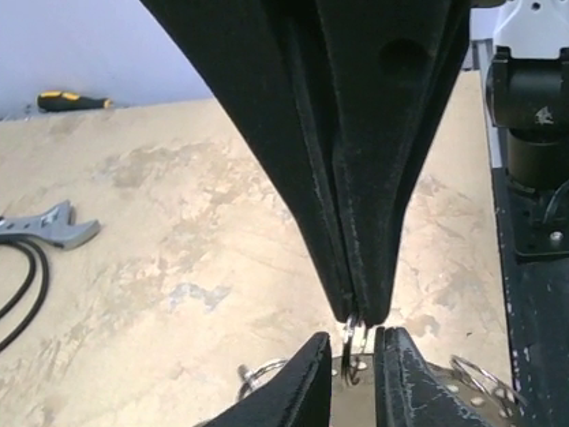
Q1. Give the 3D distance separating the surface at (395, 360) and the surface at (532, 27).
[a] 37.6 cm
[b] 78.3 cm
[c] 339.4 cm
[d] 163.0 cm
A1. [a] 37.6 cm

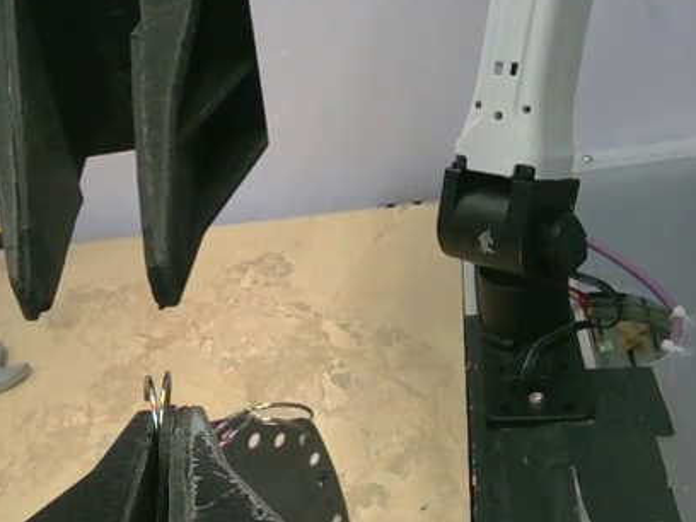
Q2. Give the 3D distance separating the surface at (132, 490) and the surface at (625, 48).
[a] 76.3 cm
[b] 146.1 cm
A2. [a] 76.3 cm

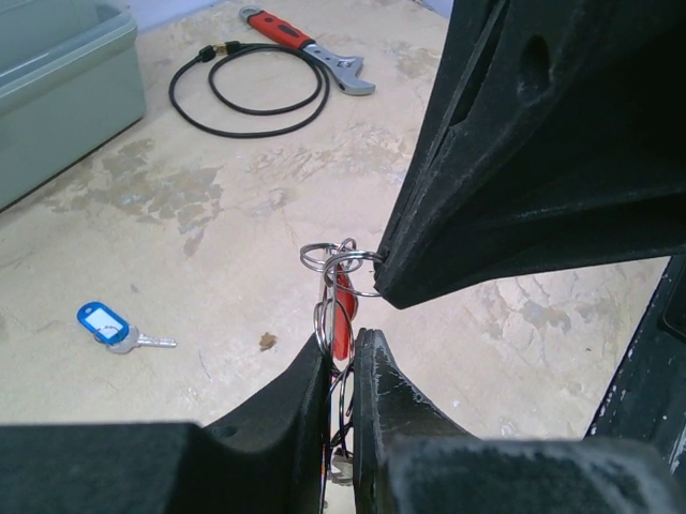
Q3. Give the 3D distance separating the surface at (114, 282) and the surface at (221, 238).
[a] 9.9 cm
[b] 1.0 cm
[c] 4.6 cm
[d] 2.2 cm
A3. [a] 9.9 cm

